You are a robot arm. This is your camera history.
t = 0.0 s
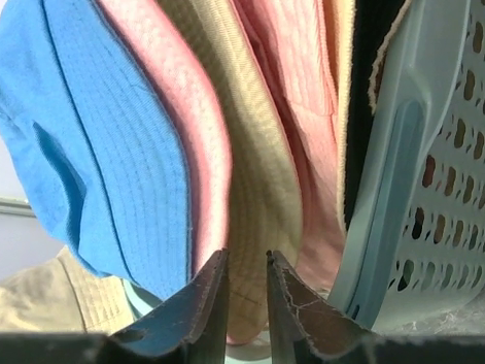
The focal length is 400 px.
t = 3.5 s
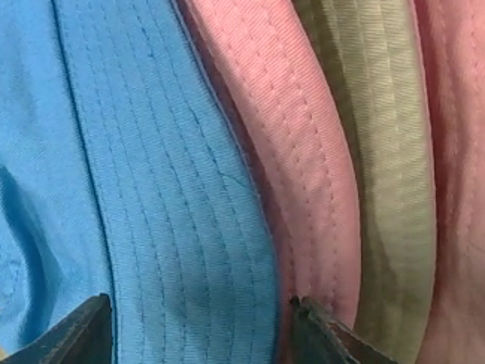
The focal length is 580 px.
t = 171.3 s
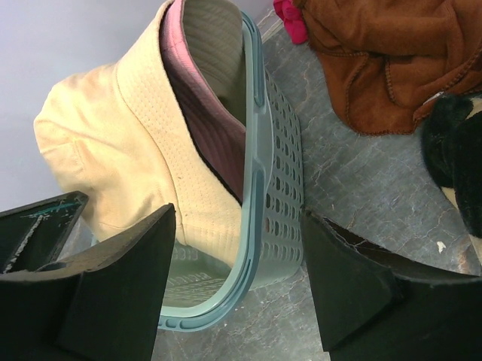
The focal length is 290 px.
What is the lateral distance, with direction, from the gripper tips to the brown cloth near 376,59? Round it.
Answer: 16 cm right.
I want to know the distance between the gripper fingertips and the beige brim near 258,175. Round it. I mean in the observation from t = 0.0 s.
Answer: Approximately 3 cm.
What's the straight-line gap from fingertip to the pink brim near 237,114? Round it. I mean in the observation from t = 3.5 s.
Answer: Approximately 5 cm.
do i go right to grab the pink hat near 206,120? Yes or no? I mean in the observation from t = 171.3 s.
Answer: No.
